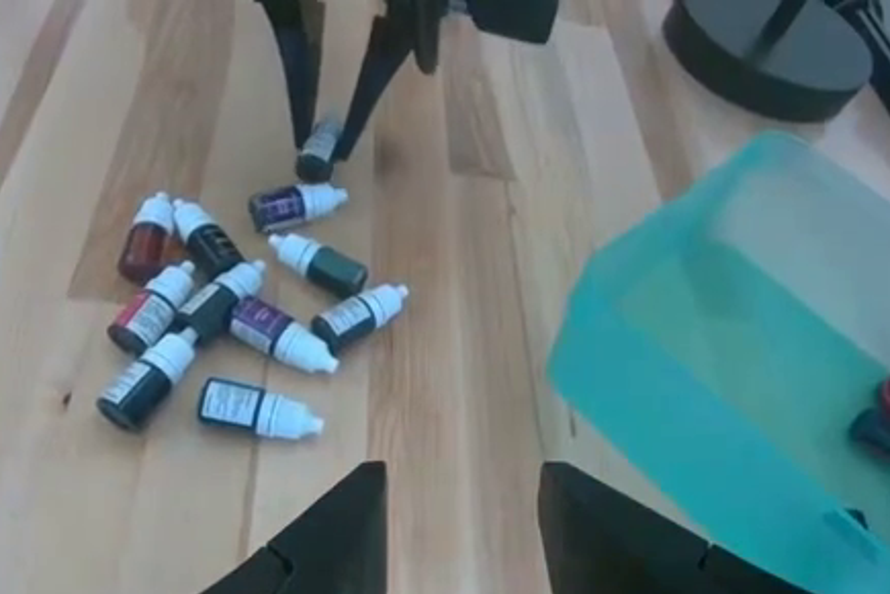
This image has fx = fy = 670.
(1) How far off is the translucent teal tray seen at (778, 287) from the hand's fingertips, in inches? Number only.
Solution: 13.5
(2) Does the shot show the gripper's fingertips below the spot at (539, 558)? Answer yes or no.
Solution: no
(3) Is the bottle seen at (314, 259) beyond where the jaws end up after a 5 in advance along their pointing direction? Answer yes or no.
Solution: yes
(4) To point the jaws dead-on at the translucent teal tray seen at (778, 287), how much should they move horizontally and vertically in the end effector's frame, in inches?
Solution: 8.0 to the right, 1.2 down
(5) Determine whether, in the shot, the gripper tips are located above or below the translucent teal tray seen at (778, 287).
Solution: below
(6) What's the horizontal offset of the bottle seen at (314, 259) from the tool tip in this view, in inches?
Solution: 2.0 to the left
